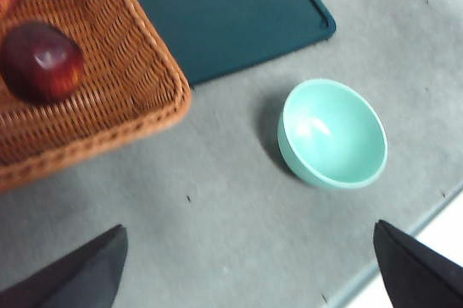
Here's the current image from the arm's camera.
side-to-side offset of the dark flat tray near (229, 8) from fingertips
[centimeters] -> 3.0 to the left
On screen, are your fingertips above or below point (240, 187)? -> below
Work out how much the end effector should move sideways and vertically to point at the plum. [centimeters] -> 16.1 to the left, 2.5 up
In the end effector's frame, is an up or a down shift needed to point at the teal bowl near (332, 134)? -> down
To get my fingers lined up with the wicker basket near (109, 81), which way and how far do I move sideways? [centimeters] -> 13.9 to the left
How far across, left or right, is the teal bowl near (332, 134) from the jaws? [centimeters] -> 9.3 to the right
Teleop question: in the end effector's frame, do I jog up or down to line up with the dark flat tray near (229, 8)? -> up
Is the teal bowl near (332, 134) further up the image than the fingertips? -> yes
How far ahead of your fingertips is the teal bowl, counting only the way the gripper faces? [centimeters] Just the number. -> 32.0
